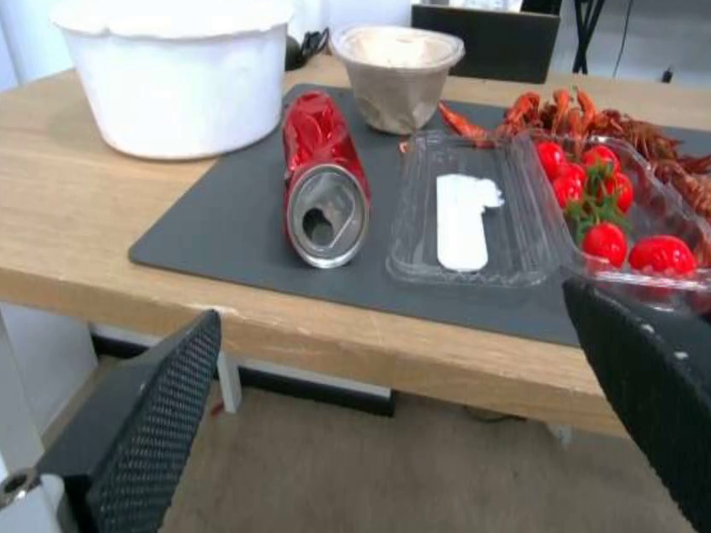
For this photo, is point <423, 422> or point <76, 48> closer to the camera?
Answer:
point <76, 48>
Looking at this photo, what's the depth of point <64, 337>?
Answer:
1121 mm
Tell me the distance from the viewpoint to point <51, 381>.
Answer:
1094 mm
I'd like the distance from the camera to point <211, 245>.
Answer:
298 mm
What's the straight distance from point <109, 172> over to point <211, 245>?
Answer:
159 mm
